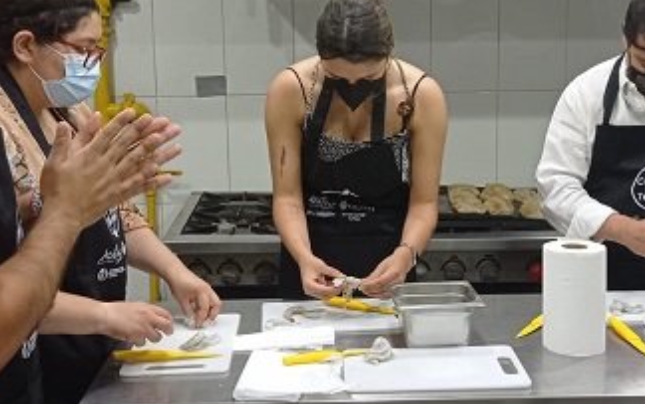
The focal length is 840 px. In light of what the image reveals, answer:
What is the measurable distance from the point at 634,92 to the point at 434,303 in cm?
83

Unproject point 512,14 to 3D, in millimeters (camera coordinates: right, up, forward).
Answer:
(694, 683, 3004)

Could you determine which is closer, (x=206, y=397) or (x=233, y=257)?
(x=206, y=397)

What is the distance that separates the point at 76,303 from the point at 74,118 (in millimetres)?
423

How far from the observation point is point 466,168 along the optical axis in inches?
123

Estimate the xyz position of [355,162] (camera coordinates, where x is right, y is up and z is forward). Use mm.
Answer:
(82, 99, 2061)

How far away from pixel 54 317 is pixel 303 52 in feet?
6.06

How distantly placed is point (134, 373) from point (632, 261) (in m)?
1.27

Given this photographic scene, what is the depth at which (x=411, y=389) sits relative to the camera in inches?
53.6

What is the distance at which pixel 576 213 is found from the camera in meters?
1.92

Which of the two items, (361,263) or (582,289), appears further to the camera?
(361,263)

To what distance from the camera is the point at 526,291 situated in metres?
2.62

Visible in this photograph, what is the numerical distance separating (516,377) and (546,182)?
2.46ft

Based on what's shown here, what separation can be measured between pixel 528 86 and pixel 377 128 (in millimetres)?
1216

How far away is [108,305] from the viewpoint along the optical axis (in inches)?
56.6

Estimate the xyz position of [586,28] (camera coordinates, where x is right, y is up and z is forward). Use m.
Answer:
(0.97, 0.63, 3.00)

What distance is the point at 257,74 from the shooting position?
307cm

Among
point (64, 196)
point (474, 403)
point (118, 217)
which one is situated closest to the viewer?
point (64, 196)

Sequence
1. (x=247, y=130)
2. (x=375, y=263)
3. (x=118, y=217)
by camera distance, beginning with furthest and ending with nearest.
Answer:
1. (x=247, y=130)
2. (x=375, y=263)
3. (x=118, y=217)

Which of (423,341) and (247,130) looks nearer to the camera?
(423,341)

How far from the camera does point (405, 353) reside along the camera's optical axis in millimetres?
1519

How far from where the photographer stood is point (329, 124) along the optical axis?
82.4 inches

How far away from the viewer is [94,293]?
1.57m
